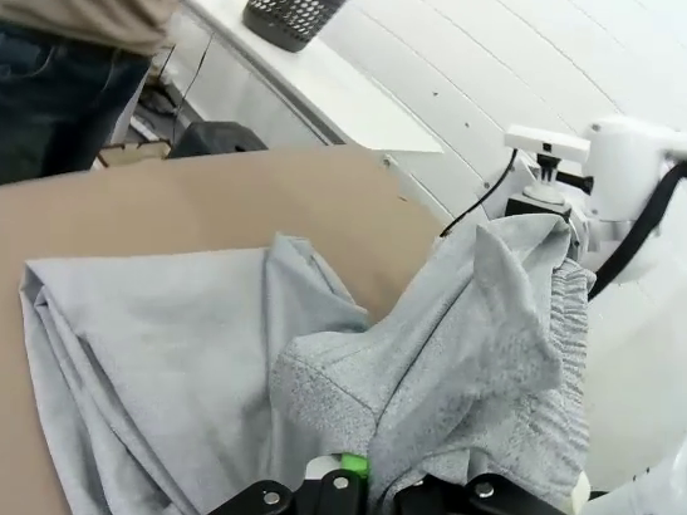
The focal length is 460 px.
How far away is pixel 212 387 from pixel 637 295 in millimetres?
1741

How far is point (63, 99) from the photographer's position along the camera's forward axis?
0.478 meters

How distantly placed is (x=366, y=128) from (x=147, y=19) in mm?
548

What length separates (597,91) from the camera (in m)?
1.454

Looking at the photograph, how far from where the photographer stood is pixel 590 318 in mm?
1616

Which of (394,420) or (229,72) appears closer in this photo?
(394,420)

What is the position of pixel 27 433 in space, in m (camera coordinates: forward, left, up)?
(0.185, 0.166, -0.091)

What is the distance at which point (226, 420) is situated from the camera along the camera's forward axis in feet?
0.905

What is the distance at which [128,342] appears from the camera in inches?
10.35

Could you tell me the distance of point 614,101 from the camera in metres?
1.437

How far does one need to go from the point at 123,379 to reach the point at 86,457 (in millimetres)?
56

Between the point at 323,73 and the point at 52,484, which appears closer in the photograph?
the point at 52,484

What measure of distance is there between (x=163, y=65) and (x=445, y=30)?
150.3 centimetres

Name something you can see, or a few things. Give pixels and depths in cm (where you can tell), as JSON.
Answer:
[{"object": "black perforated basket", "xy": [297, 8], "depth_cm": 98.5}, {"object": "grey fabric", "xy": [457, 363]}]

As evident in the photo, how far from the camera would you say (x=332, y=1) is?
98.5cm

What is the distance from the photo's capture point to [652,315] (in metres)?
1.492

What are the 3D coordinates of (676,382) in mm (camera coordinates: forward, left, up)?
(1469, -1382, -494)
